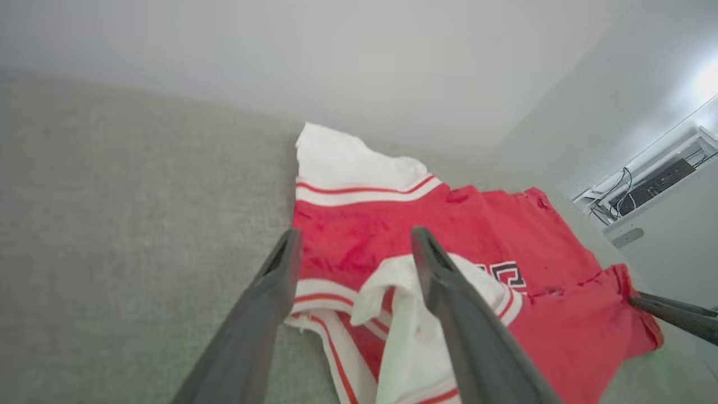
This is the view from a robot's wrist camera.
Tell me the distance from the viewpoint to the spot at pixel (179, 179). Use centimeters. Depth: 19.2 centimeters.
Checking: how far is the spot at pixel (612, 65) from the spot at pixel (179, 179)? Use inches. It's about 31.1 inches.
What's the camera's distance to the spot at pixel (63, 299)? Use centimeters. 12.1 centimeters from the camera.
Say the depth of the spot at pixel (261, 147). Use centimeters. 25.3 centimeters or so.
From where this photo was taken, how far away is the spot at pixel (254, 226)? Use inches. Estimated at 7.4 inches.
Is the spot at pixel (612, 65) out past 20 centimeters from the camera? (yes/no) Yes.
